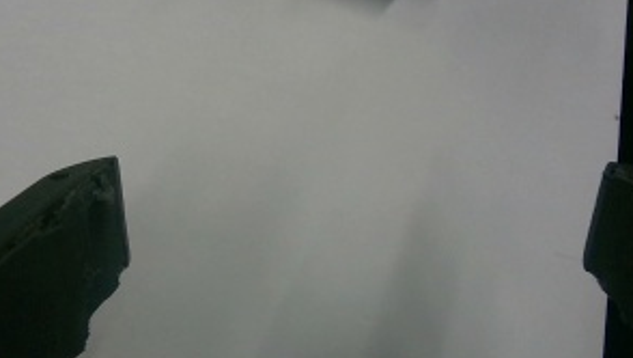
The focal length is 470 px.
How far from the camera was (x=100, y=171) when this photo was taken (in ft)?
0.28

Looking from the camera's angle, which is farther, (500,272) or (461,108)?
(461,108)

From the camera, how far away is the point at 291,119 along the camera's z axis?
0.19 m

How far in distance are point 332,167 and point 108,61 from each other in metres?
0.11

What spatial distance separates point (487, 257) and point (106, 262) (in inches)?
5.00

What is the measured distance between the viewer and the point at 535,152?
0.621 feet

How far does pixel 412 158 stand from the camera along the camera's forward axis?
184mm

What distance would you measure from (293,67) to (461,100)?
0.243ft

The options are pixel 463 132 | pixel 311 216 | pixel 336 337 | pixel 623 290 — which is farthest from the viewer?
pixel 463 132

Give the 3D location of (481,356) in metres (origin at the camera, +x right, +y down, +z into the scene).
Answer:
(0.052, 0.056, 0.149)

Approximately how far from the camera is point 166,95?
0.19 meters

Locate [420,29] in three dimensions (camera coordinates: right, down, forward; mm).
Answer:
(50, -72, 221)

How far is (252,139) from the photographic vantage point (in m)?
0.18

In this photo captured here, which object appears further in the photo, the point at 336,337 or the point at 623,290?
the point at 336,337

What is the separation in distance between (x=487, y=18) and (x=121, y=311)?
205mm

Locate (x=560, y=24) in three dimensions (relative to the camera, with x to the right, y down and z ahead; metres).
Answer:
(0.121, -0.076, 0.229)

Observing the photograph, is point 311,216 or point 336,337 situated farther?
point 311,216

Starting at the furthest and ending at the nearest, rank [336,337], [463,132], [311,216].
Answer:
1. [463,132]
2. [311,216]
3. [336,337]

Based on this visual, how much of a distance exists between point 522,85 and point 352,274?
0.12m

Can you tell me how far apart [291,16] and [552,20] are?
13.0cm

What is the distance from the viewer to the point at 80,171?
0.09 metres

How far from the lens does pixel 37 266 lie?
0.223 feet

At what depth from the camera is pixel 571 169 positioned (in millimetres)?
186
